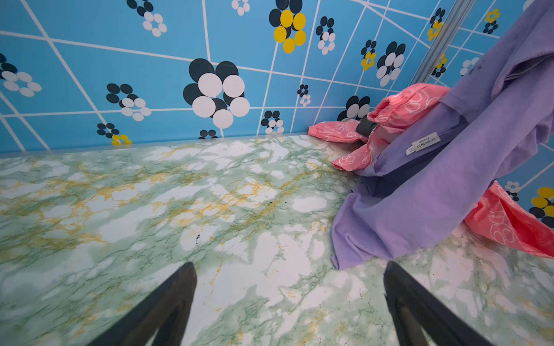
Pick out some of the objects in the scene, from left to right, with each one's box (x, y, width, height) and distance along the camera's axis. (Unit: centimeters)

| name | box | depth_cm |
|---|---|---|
| pink patterned cloth | [308, 119, 60, 24] | 60.0 |
| purple cloth | [332, 0, 222, 269] | 22.4 |
| pink patterned cloth | [333, 83, 117, 88] | 32.7 |

